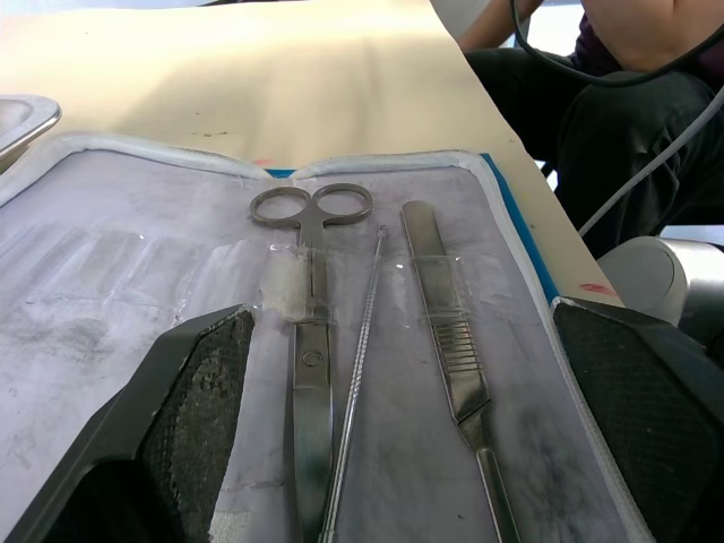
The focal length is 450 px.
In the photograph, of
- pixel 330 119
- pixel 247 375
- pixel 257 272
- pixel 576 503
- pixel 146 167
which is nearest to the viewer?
pixel 576 503

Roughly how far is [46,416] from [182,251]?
0.196 feet

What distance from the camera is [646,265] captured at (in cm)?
33.4

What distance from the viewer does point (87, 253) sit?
0.13 metres

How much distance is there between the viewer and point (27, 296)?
11.8 centimetres

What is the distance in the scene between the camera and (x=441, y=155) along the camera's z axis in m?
0.18

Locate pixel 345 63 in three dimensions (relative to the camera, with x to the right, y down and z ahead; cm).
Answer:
(-1.2, -15.6, 33.4)

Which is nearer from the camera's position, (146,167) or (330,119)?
(146,167)

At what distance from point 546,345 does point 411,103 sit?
0.19 m

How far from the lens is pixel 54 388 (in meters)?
0.10

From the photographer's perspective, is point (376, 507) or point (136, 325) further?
point (136, 325)

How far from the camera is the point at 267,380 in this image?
0.340 feet

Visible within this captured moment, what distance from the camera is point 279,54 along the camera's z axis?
1.200 ft

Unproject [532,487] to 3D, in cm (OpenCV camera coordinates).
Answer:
(3.2, 4.0, 8.2)

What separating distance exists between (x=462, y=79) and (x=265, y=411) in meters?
0.26

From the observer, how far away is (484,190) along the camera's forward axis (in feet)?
0.54

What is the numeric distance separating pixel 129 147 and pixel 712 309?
1.218 ft

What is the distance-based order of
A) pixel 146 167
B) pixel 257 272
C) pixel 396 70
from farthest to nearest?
pixel 396 70 → pixel 146 167 → pixel 257 272

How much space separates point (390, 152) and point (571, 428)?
15.0 cm

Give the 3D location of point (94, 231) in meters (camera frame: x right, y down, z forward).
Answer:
(-0.086, -0.013, 0.142)

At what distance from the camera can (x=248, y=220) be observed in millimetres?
156

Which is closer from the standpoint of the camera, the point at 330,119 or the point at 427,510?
the point at 427,510

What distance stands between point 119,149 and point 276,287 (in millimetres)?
106
